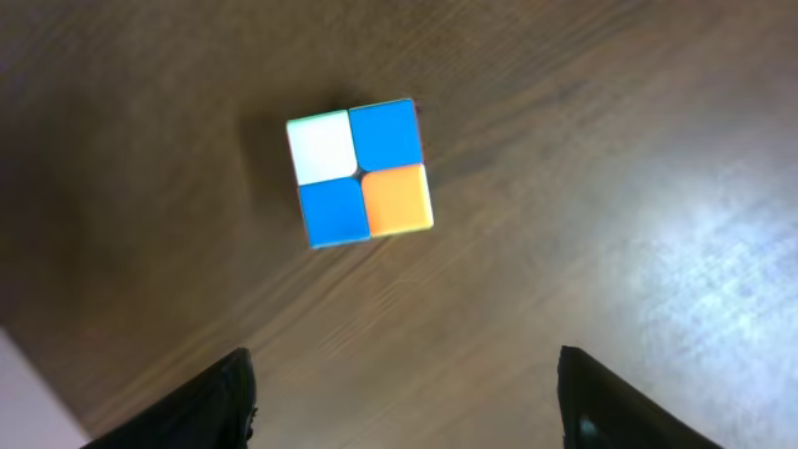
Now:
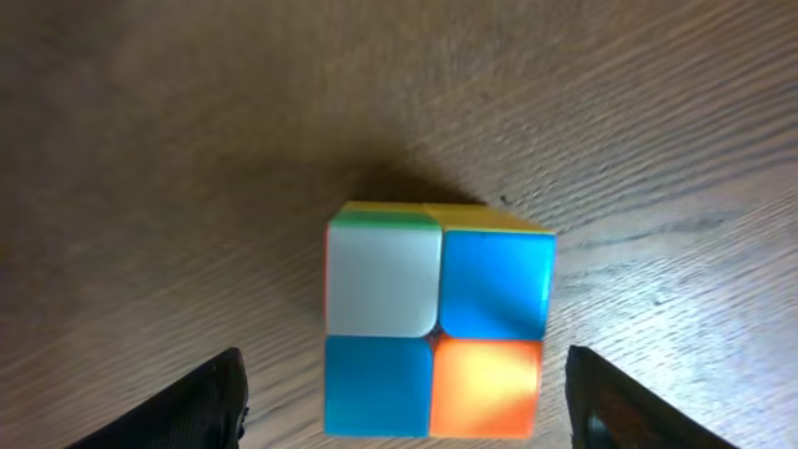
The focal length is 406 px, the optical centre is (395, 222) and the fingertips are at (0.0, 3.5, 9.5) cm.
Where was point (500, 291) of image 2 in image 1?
[389, 138]
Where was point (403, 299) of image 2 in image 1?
[335, 156]
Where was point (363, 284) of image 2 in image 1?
[311, 152]
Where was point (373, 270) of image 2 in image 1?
[315, 142]
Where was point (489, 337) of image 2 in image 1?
[390, 167]
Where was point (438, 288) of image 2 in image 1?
[353, 145]
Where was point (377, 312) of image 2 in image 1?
[323, 167]
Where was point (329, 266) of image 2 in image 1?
[292, 146]
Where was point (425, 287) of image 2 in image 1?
[346, 146]
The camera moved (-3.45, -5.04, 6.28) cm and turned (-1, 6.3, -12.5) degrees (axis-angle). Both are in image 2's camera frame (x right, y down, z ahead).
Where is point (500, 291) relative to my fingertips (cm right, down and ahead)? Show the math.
Same point in image 1: (389, 138)
Lens distortion: small
Without the rotation = (389, 138) rotated by (1, -6.3, 12.5) degrees = (364, 126)
Parallax in y = 126 − 291 = -165 px
Pixels from centre = 126 − 222 = -96 px
Depth = (focal length × move down − pixels from centre × move ahead) / parallax = (406 × (-5.04) − (-96) × 6.28) / (-165) = (-2046.24 − (-602.88)) / (-165) = -1443.36 / (-165) = 8.7 cm
Right of the camera = (x − centre x) × depth / focal length = (500 − 395) × 8.7 / 406 = 2.2 cm
Down from the camera = (y − centre y) × depth / focal length = (291 − 222) × 8.7 / 406 = 1.5 cm
From the fingertips = (right, down, depth) − fingertips = (2.2, 1.5, 8.7) − (0.0, 3.5, 9.5) = (2.2, -2.0, -0.8) cm
Between the fingers? no
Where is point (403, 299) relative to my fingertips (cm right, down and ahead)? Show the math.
Same point in image 1: (335, 156)
Lens distortion: small
Without the rotation = (335, 156) rotated by (1, -6.3, 12.5) degrees = (306, 131)
Parallax in y = 131 − 299 = -168 px
Pixels from centre = 131 − 222 = -91 px
Depth = (focal length × move down − pixels from centre × move ahead) / parallax = (406 × (-5.04) − (-91) × 6.28) / (-168) = (-2046.24 − (-571.48)) / (-168) = -1474.76 / (-168) = 8.8 cm
Right of the camera = (x − centre x) × depth / focal length = (403 − 395) × 8.8 / 406 = 0.2 cm
Down from the camera = (y − centre y) × depth / focal length = (299 − 222) × 8.8 / 406 = 1.7 cm
From the fingertips = (right, down, depth) − fingertips = (0.2, 1.7, 8.8) − (0.0, 3.5, 9.5) = (0.2, -1.8, -0.7) cm
Between the fingers? no
